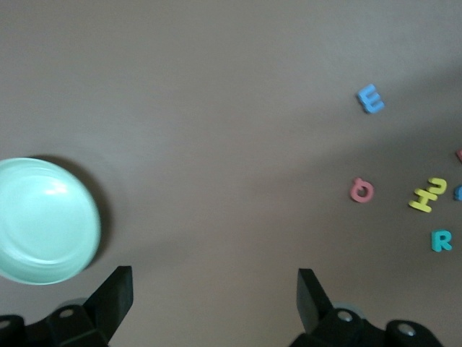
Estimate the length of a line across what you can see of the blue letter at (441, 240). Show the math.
True size ~ 3.1 cm
Endpoints: (441, 230), (441, 249)
Size in pixels = 249 - 230 = 19 px
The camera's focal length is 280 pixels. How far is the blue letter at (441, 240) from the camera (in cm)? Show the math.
Distance = focal length * true size / size in pixels = 280 * 3.1 / 19 = 45.7 cm
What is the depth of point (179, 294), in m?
0.464
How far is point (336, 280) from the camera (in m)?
0.459
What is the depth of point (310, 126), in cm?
41.7
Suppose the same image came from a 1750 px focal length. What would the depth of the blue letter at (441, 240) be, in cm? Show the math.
Distance = focal length * true size / size in pixels = 1750 * 3.1 / 19 = 285.5 cm
